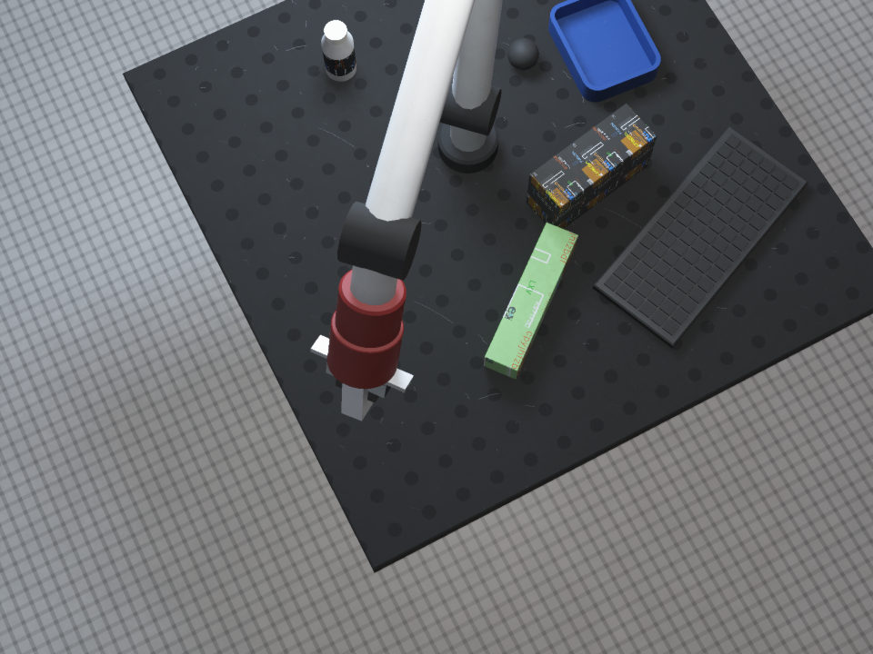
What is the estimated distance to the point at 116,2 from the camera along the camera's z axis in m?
2.79

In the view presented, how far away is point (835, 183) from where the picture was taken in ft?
8.69

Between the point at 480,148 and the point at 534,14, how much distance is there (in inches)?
9.49

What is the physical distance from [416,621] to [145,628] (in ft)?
1.55

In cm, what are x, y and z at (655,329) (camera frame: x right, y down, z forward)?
(28.2, 0.3, 177.1)

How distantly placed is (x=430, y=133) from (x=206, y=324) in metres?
1.29

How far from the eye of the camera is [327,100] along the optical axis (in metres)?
1.90

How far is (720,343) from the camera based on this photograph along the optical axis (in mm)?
1779

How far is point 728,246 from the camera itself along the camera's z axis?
1808mm

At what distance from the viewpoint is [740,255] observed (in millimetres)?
1803

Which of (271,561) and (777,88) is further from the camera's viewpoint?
(777,88)

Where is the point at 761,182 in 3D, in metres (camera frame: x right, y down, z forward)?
(0.434, -0.193, 1.834)

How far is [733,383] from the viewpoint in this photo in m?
1.77

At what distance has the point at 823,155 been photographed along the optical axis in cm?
266.9

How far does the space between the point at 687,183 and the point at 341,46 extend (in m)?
0.50

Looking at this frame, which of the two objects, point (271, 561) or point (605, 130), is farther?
point (271, 561)
